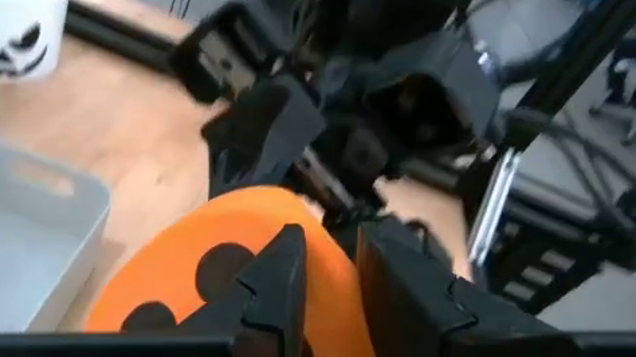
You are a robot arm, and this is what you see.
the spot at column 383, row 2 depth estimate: 8.9 inches
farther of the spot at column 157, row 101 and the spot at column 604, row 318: the spot at column 604, row 318
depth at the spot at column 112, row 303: 4.5 inches
